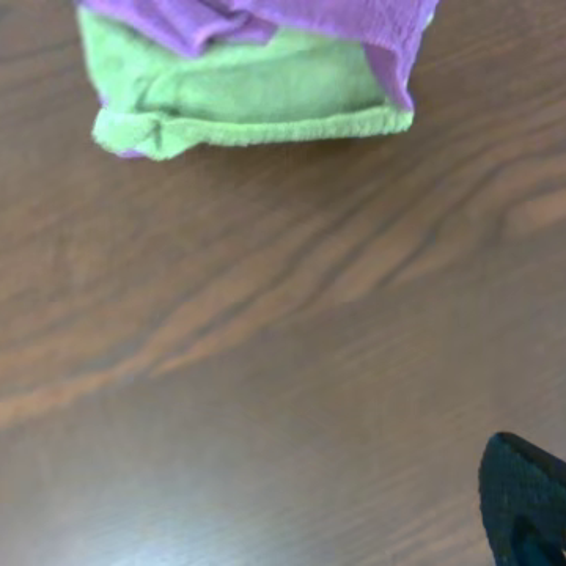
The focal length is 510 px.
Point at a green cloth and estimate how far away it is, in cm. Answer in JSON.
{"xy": [288, 88], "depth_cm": 27.8}
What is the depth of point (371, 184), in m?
0.31
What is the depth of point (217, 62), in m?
0.26
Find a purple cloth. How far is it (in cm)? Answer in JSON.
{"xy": [396, 25], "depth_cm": 26.5}
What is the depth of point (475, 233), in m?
0.30
